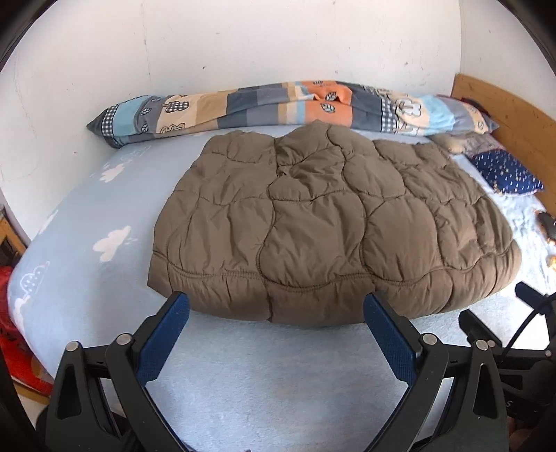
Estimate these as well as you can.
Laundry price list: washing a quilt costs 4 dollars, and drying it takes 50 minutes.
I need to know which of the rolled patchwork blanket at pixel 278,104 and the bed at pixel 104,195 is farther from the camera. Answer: rolled patchwork blanket
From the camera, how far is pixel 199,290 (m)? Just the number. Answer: 0.182
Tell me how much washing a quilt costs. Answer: 4 dollars
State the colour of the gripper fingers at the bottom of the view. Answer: The gripper fingers are black.
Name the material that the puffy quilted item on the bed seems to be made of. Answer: Padded fabric
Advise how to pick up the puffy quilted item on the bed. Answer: Pinch a thick fold of it firmly and lift slowly so it doesn't slip or snag.
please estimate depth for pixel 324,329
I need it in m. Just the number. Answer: 0.211
